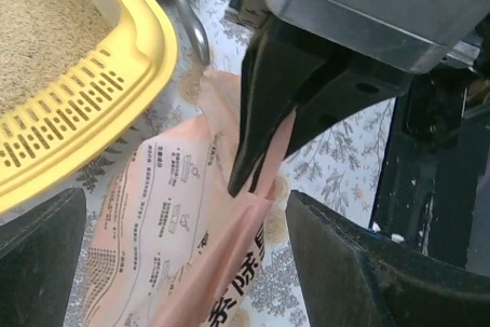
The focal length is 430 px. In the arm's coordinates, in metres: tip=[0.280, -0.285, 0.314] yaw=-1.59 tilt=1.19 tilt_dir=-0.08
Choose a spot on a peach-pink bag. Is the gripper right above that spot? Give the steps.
Peach-pink bag: pixel (175, 254)
Where the gripper would land: (148, 246)
Gap right in the picture ≈ 0.021 m
Gap up in the picture ≈ -0.007 m
Picture right, in the arm's axes = (cos(yaw), sin(yaw)) = (cos(-1.59), sin(-1.59)) = (-0.019, -1.000)
Picture up, in the arm's axes = (-sin(yaw), cos(yaw)) = (1.000, -0.019)
Move = gap right × picture right + gap up × picture up = 0.021 × (-0.019, -1.000) + (-0.007) × (1.000, -0.019) = (-0.007, -0.021) m
Goal = tip + move = (0.280, -0.285) + (-0.007, -0.021) = (0.273, -0.306) m
Distance to move = √((-0.007)² + (-0.021)²) = 0.022 m
Lined up (within 0.02 m)? 0.022 ≥ 0.02, so no
